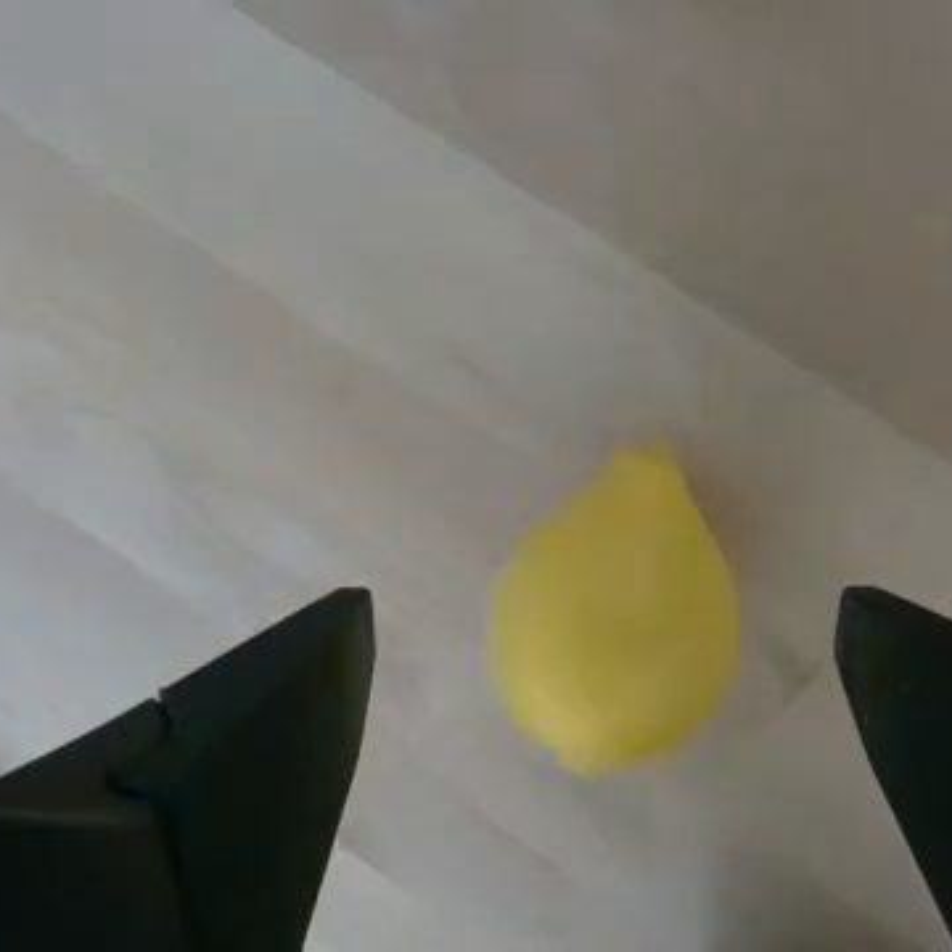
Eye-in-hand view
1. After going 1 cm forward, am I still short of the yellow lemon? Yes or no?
yes
